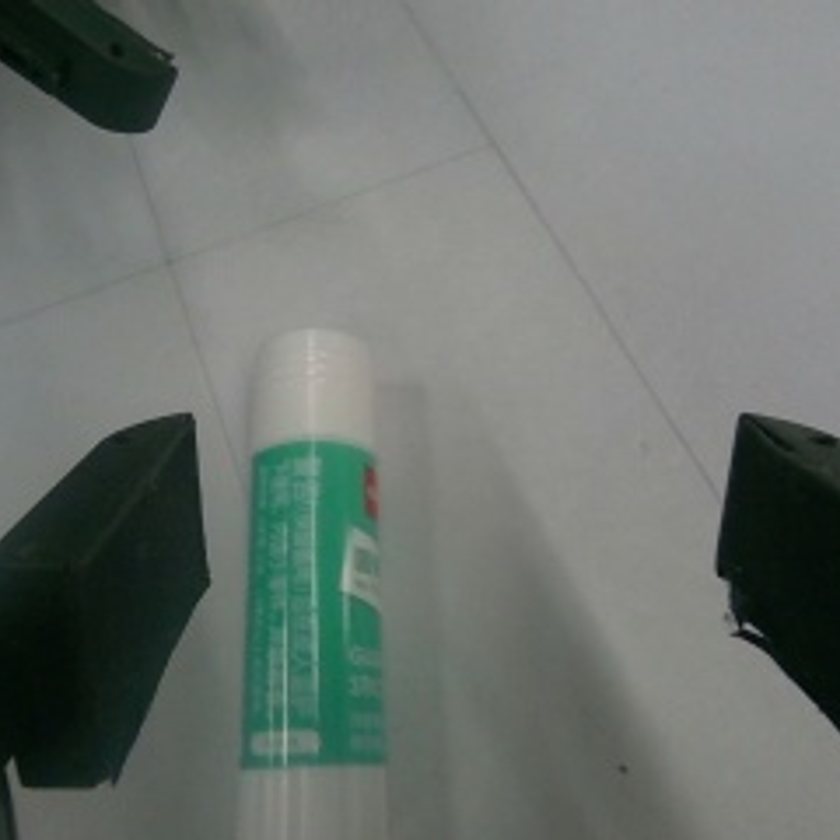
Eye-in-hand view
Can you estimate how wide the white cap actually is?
~2.4 cm
